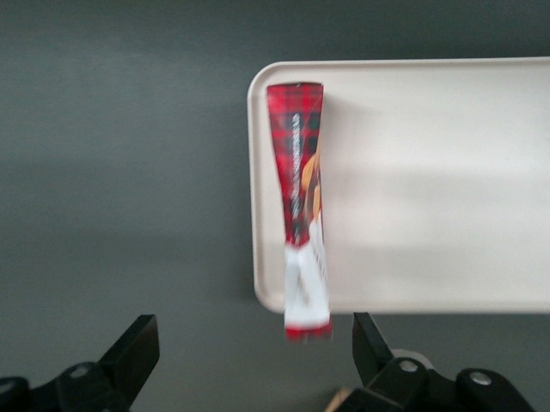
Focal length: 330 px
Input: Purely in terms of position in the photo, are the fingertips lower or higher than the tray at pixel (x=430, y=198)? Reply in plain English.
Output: In the photo, the fingertips appear lower than the tray at pixel (x=430, y=198).
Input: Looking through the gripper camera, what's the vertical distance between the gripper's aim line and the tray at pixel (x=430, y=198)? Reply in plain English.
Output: The gripper-frame vertical offset from the gripper line to the tray at pixel (x=430, y=198) comes out to 1.3 inches up.
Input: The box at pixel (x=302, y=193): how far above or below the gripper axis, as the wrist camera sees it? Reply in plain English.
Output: In the end effector frame, the vertical misalignment between the approach axis and the box at pixel (x=302, y=193) is 2.0 inches up.
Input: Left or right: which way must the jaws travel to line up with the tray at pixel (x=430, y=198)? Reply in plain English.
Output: Aligning the TCP with the tray at pixel (x=430, y=198) requires a shift to the right.
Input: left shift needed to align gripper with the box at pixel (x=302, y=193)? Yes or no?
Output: No
